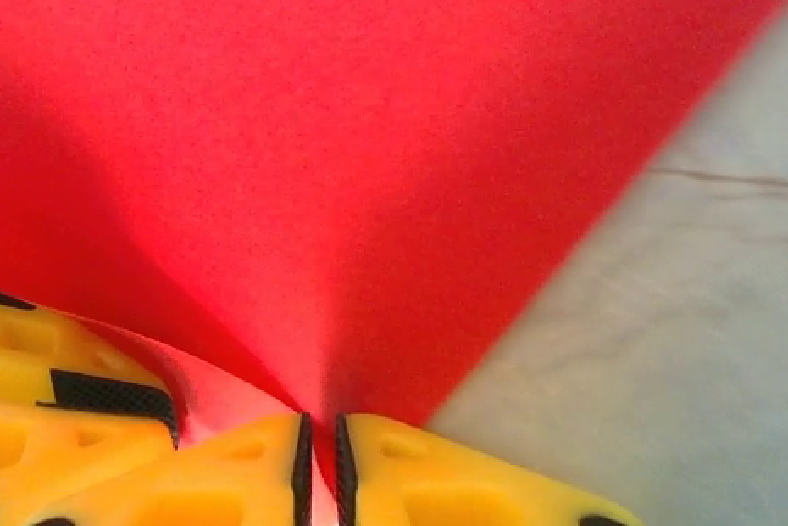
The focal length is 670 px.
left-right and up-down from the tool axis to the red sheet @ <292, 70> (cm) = left 0.4, then up 5.2
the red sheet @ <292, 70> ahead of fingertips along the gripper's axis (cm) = 0.5
